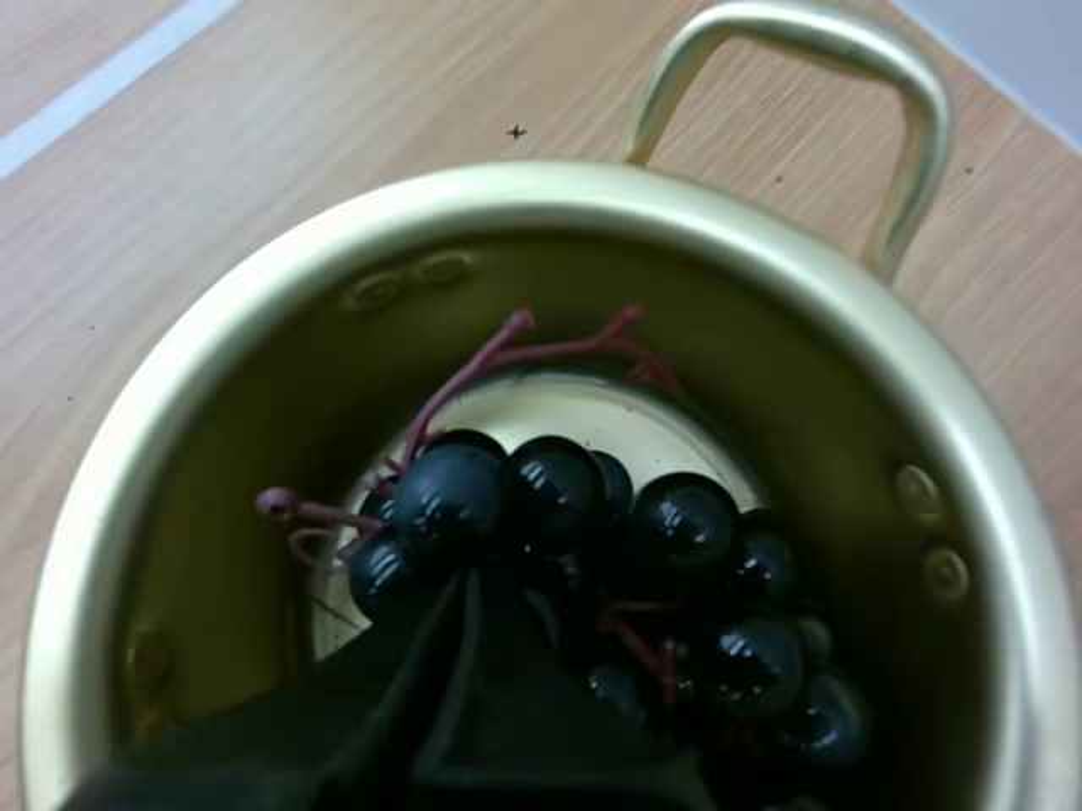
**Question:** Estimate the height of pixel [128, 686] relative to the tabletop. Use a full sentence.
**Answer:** Relative to the tabletop, the height of pixel [128, 686] is 63mm.

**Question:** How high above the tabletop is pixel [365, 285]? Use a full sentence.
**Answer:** Measured up from the tabletop, pixel [365, 285] is at 64mm.

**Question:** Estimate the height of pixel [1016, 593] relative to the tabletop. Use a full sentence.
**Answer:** Relative to the tabletop, the height of pixel [1016, 593] is 74mm.

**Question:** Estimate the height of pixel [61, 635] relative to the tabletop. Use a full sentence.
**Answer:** Pixel [61, 635] is 73mm above the tabletop.

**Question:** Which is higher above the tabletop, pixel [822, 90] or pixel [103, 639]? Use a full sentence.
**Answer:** Of pixel [822, 90] and pixel [103, 639], pixel [103, 639] is higher.

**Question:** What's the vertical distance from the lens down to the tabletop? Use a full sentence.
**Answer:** The lens's height over the tabletop is 179mm.

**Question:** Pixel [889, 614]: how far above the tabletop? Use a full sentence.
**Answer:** Pixel [889, 614] is 46mm above the tabletop.

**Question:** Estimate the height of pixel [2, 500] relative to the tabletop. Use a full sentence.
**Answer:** Relative to the tabletop, the height of pixel [2, 500] is 0mm.

